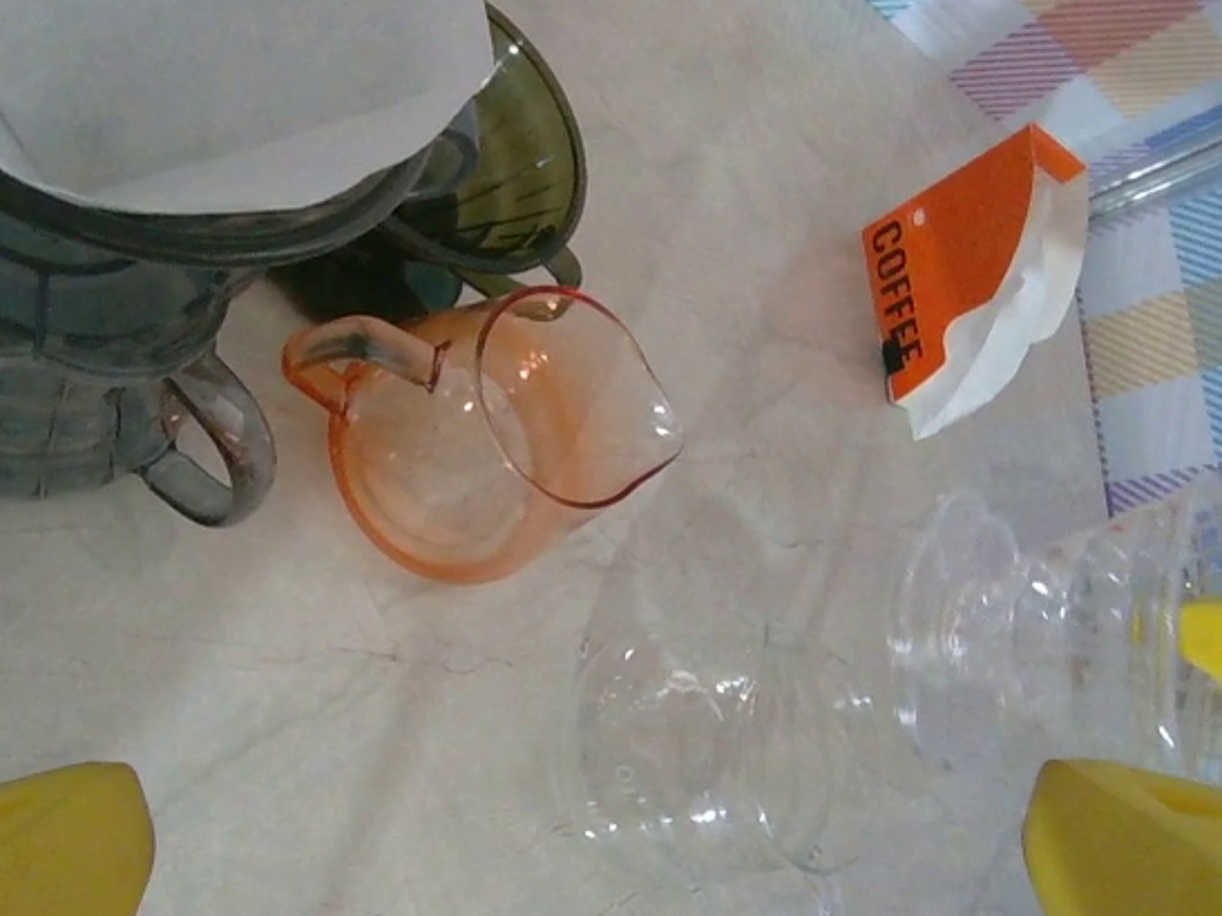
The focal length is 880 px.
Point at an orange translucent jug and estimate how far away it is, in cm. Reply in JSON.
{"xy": [539, 378], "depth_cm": 35.0}
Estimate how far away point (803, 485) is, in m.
0.494
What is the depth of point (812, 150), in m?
0.583
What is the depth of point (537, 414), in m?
0.369
